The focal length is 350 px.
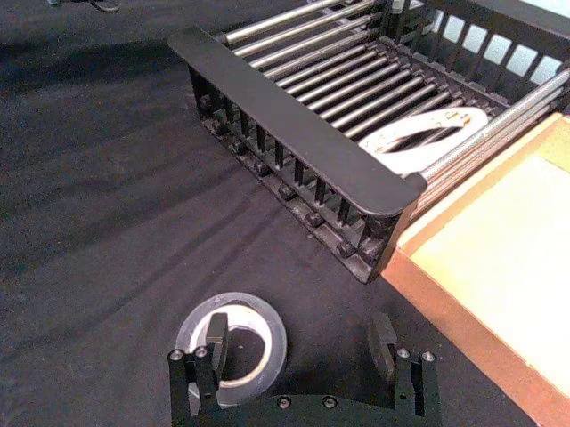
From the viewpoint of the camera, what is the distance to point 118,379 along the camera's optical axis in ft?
0.65

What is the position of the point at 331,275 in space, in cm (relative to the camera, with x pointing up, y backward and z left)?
(-3.8, -23.8, -3.0)

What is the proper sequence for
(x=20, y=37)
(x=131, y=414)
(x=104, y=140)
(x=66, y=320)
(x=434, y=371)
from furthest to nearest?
1. (x=20, y=37)
2. (x=104, y=140)
3. (x=66, y=320)
4. (x=131, y=414)
5. (x=434, y=371)

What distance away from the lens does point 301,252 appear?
0.25 metres

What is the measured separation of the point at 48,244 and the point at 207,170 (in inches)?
5.12

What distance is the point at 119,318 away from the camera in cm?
22.0

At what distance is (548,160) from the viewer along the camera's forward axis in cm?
30.2

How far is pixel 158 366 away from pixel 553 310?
24.7 cm

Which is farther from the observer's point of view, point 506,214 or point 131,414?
point 506,214

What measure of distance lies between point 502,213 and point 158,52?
1.315 feet

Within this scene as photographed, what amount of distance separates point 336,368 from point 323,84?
0.914 ft

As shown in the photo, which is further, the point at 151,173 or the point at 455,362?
the point at 151,173

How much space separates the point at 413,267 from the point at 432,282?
0.01 m

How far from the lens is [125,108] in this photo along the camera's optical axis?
0.35 m

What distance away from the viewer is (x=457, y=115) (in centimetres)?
26.5

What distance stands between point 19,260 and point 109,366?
111mm

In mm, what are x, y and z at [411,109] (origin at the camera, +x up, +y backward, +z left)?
(107, -342, -121)

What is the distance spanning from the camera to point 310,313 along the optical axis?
222 millimetres

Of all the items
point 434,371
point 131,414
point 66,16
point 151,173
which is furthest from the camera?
point 66,16

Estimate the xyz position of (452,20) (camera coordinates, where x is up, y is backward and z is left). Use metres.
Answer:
(0.240, -0.421, -0.201)

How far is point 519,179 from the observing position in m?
0.29

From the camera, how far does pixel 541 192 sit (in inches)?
11.04

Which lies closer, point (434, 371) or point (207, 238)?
point (434, 371)
